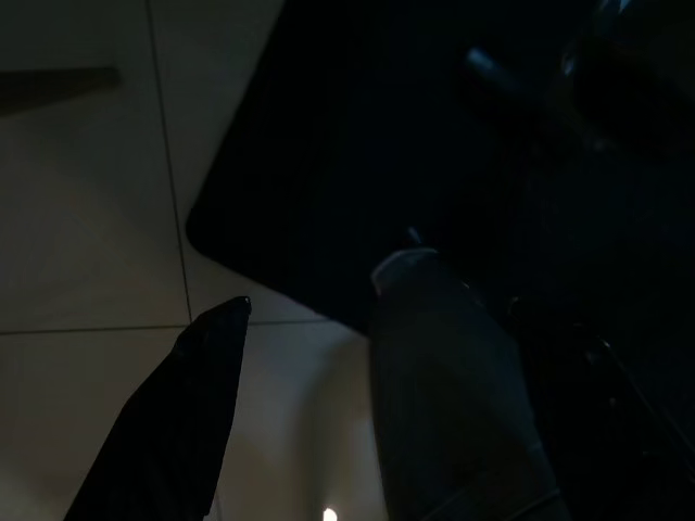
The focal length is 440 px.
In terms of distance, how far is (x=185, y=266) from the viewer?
0.616 meters

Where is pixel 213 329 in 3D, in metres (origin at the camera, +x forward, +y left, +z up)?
(0.087, 0.026, -0.013)

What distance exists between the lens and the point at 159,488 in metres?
0.066

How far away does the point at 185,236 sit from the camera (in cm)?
60.5

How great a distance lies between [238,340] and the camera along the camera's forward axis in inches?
4.08

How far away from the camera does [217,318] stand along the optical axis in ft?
0.301

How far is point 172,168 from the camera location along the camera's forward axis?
585mm

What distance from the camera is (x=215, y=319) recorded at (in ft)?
0.299

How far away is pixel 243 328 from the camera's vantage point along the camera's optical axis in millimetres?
108

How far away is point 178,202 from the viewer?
595 mm
